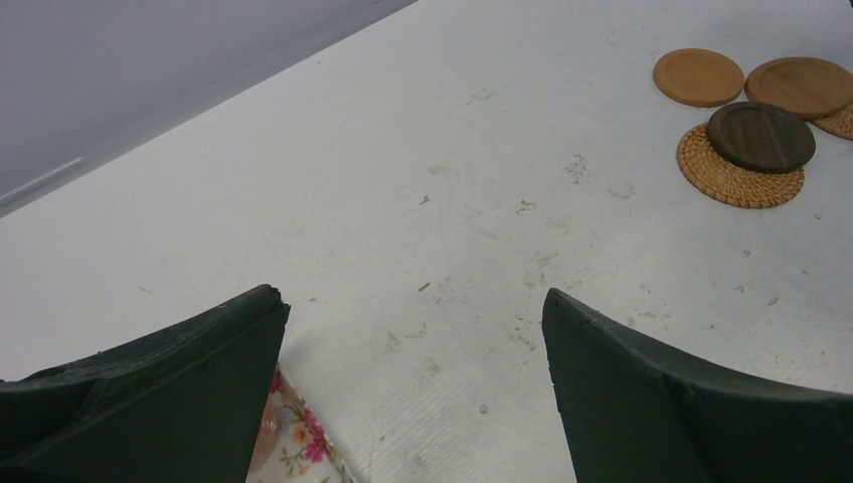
how much distance between gripper fingers and the dark brown coaster at (762,138)
434 millimetres.
Where along the depth axis is the floral-patterned tray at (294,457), counting from the camera?
310 millimetres.
In image terms, is the floral-patterned tray left of the end effector? Answer yes or no.
Yes.
